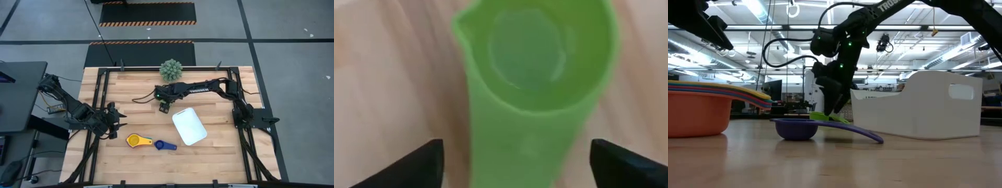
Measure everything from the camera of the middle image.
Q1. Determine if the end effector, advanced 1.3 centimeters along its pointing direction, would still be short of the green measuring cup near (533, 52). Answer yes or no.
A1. yes

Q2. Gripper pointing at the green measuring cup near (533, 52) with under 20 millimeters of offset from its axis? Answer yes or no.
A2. no

